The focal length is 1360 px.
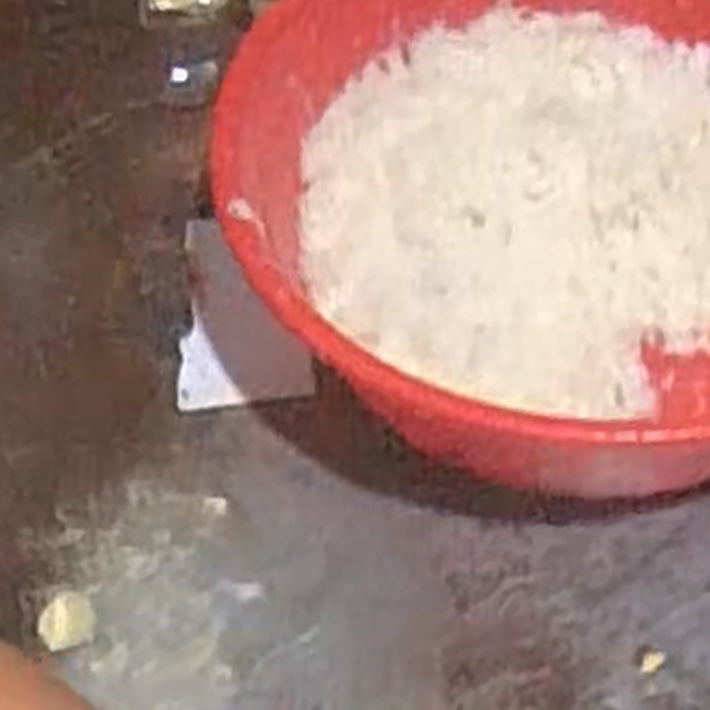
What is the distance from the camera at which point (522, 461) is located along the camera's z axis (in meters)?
0.774

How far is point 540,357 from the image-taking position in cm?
80.3

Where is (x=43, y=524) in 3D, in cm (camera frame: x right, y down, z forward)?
(-18.4, 10.1, 80.7)

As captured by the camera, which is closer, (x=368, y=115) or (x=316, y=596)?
(x=316, y=596)

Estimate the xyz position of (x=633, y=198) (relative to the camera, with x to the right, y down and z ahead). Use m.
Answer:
(0.176, -0.098, 0.863)

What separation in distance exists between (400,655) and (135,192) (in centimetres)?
40.6

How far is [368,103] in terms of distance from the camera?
88.8cm

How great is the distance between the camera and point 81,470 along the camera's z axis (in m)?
0.842

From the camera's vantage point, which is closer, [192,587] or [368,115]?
[192,587]

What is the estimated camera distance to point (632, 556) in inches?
30.00

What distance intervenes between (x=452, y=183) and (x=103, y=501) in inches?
11.37

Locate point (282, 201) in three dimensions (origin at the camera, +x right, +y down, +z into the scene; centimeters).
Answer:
(-4.3, -9.1, 83.4)

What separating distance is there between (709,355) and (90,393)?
391 millimetres

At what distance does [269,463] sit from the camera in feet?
2.682

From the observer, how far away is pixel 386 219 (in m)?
0.854

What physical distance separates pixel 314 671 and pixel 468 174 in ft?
1.068

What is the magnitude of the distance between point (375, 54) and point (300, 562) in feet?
1.131

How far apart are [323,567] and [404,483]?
0.077 m

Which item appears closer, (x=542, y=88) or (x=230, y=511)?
(x=230, y=511)

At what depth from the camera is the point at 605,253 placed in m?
0.850

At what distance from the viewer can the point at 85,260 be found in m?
0.950
